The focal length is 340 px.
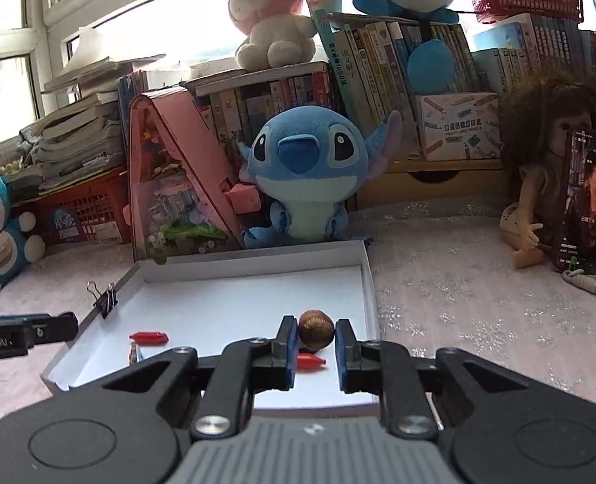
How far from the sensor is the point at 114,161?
1.725 feet

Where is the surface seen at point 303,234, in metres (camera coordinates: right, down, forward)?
(0.006, -0.009, 0.423)

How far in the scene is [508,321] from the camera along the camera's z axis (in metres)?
0.28

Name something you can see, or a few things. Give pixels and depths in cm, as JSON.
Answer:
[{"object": "doll", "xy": [548, 188], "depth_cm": 34.9}, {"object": "brown nut", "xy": [316, 328], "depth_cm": 12.4}]

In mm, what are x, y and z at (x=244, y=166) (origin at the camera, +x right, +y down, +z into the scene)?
(-77, -109, 491)

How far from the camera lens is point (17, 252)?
0.54 meters

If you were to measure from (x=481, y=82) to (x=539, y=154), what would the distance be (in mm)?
178

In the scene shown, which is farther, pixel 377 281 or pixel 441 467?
pixel 377 281

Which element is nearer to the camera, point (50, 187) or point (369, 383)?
point (369, 383)

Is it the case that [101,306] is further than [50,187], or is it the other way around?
[50,187]

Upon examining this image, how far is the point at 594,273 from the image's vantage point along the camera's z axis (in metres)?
0.30

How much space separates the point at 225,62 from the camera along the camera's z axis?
62.6cm

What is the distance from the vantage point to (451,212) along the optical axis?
0.46m

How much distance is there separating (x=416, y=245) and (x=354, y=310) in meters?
0.15

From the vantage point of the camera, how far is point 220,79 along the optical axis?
0.50 meters

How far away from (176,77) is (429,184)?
504 mm

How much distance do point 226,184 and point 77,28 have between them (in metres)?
0.69

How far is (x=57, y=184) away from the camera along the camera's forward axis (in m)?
0.54
